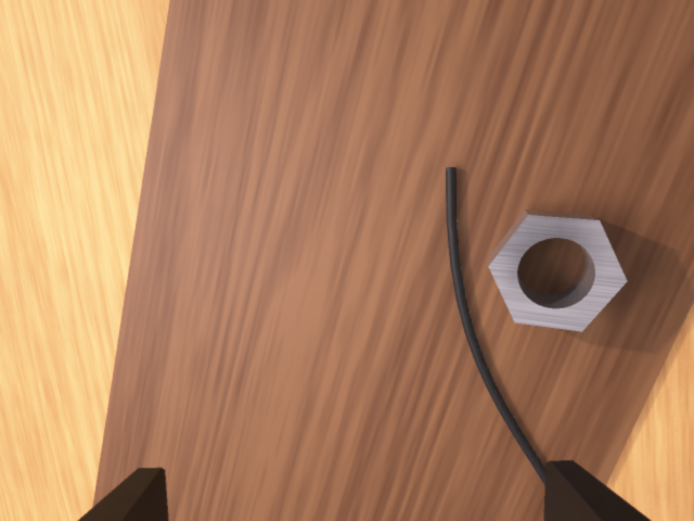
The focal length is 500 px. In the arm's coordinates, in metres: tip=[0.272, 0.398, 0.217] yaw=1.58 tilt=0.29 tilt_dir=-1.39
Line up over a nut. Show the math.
Nut: pixel (569, 301)
Spot straight below the gripper: (432, 310)
Gap right in the image ≈ 0.049 m
Gap up in the image ≈ 0.012 m
Image right, in the arm's axes = (cos(yaw), sin(yaw)) = (cos(1.58), sin(1.58)) = (-0.009, 1.000)
Image up, in the arm's axes = (-sin(yaw), cos(yaw)) = (-1.000, -0.009)
Move = gap right * image right + gap up * image up = 0.049 * (-0.009, 1.000) + 0.012 * (-1.000, -0.009) = (-0.012, 0.049) m
New position = tip + move = (0.272, 0.398) + (-0.012, 0.049) = (0.260, 0.447) m
Distance to move = sqrt((-0.012)^2 + 0.049^2) = 0.050 m
Lined up before the move (within 0.02 m)? 0.050 >= 0.02, so no
